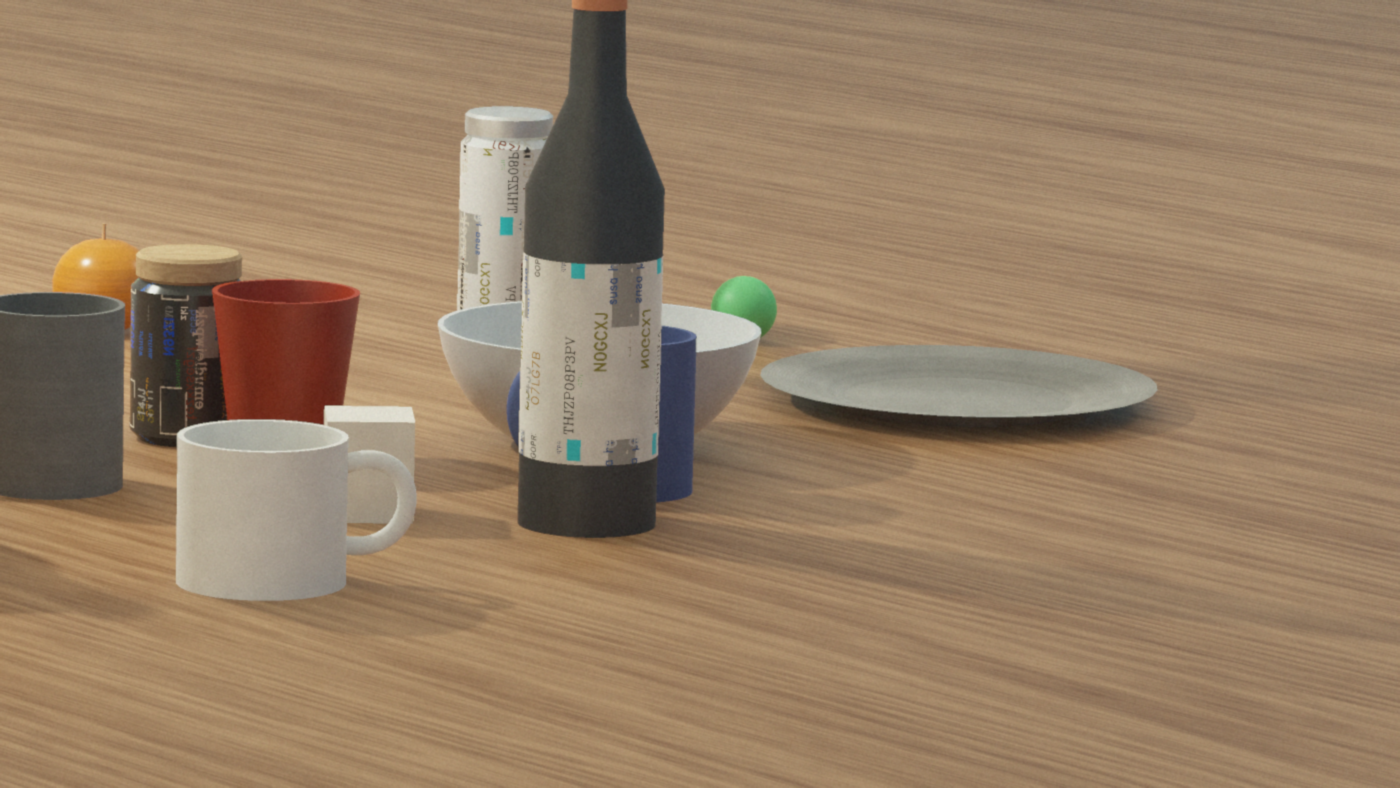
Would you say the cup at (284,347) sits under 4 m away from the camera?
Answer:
Yep.
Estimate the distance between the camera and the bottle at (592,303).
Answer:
About 3.13 m.
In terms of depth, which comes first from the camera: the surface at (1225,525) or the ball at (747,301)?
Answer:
The surface at (1225,525).
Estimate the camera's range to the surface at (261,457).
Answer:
About 2.96 m.
